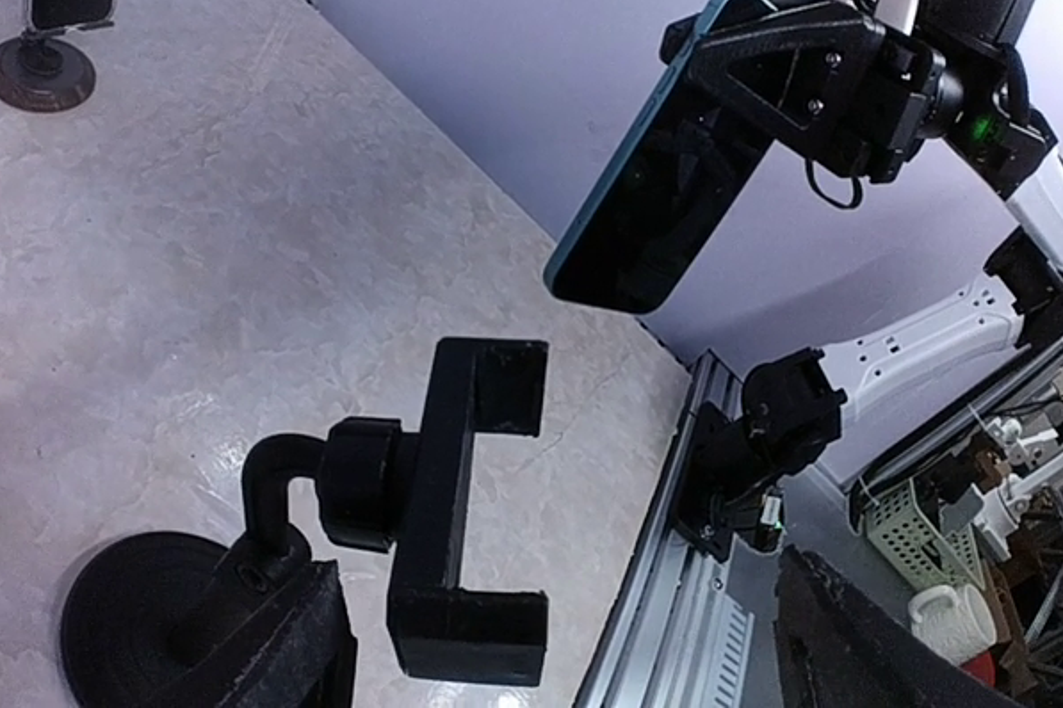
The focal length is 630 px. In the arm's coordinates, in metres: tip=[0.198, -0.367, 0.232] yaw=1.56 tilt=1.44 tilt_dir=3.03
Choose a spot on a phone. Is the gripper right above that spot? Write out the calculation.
Phone: pixel (682, 164)
Going straight down, the gripper lands: below the picture
Error right in the picture: about 0.042 m
Error up in the picture: about 0.174 m
Picture right, in the arm's axes = (cos(yaw), sin(yaw)) = (cos(1.56), sin(1.56)) = (0.011, 1.000)
Picture up, in the arm's axes = (-sin(yaw), cos(yaw)) = (-1.000, 0.011)
Move = error right * picture right + error up * picture up = 0.042 * (0.011, 1.000) + 0.174 * (-1.000, 0.011) = (-0.174, 0.044) m
New position = tip + move = (0.198, -0.367) + (-0.174, 0.044) = (0.024, -0.323) m
Distance to move = sqrt((-0.174)^2 + 0.044^2) = 0.179 m
Lined up (within 0.02 m)? 0.179 >= 0.02, so no
